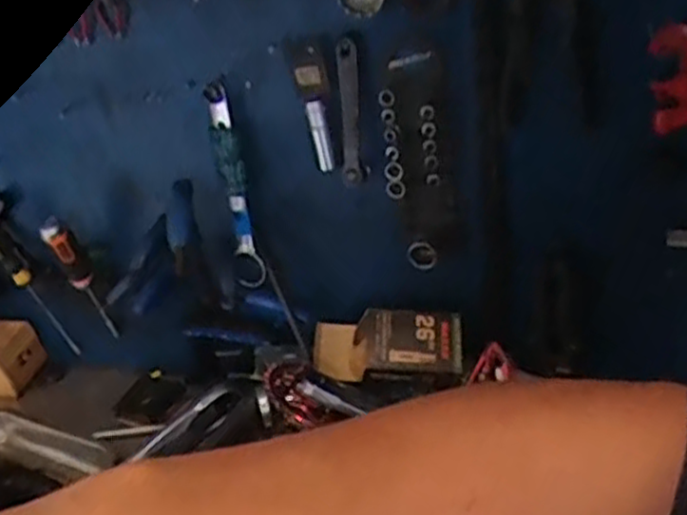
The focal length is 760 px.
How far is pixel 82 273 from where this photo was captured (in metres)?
1.019

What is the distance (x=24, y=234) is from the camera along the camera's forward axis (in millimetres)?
1075

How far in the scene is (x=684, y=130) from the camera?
724 millimetres

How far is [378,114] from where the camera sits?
81.2cm

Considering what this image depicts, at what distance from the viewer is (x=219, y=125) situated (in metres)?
0.893

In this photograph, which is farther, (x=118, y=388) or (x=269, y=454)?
(x=118, y=388)

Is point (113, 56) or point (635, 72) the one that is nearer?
point (635, 72)

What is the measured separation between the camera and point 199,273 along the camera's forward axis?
37.67 inches

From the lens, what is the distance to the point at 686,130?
2.376 ft

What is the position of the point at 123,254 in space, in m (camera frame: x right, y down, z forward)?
(-0.305, -0.005, 1.054)

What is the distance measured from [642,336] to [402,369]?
270 millimetres

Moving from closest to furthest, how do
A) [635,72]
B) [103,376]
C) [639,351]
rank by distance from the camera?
1. [635,72]
2. [639,351]
3. [103,376]

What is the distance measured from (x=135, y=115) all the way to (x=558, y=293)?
1.823 ft

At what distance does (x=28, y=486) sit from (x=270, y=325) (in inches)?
14.35

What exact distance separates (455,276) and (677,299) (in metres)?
0.238

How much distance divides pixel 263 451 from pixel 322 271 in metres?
0.660

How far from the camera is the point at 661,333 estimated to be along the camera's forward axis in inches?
32.75

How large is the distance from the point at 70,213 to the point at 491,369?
60.7 centimetres

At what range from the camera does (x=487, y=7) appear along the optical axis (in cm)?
74.5

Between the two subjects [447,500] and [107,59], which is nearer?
[447,500]

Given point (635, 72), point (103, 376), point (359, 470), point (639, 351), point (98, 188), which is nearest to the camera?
point (359, 470)

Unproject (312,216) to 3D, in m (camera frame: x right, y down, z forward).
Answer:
(-0.037, -0.049, 0.901)

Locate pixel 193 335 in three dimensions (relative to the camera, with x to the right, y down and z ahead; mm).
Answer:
(-203, 106, 1028)
